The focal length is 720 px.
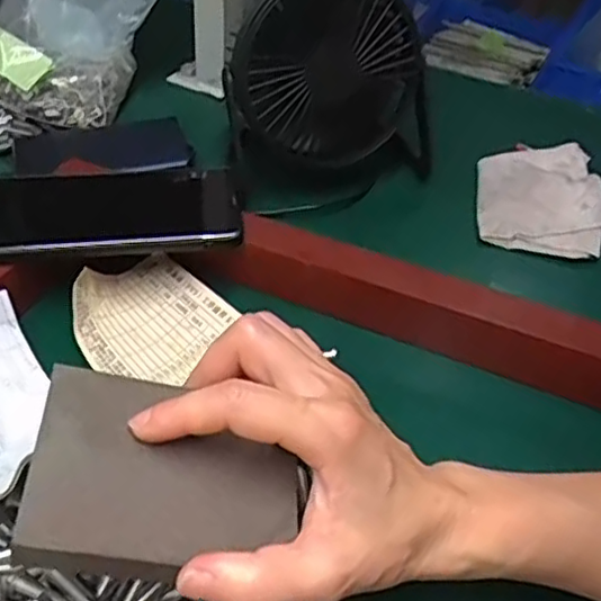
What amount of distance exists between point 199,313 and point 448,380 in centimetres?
14.9

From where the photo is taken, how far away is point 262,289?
0.448 meters

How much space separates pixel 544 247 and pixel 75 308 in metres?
0.299

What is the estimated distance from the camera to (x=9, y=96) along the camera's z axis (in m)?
0.546

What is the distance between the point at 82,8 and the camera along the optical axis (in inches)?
22.97

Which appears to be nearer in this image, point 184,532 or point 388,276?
point 184,532

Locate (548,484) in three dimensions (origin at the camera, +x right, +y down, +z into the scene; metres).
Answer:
(0.100, 0.074, 0.297)

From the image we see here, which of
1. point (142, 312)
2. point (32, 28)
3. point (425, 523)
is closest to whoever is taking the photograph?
point (425, 523)

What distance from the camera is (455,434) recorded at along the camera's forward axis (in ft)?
1.343

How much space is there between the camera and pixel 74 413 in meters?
0.260

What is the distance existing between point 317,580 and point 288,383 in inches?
2.73

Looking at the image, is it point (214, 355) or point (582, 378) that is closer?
point (214, 355)

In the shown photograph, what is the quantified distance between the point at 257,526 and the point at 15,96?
426 mm

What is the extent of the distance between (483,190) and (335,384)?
0.295 meters

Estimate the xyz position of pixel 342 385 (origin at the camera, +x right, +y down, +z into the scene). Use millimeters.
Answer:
(16, 32, 272)

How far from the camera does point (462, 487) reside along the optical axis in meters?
0.289

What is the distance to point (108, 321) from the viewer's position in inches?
16.72

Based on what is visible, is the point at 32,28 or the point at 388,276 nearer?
the point at 388,276

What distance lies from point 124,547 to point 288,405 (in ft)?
0.239

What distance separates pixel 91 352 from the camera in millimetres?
401

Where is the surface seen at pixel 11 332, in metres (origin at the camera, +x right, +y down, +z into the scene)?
(-0.162, 0.018, 0.394)

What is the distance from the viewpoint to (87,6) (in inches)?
23.02

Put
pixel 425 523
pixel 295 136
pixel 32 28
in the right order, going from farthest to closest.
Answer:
pixel 32 28, pixel 295 136, pixel 425 523
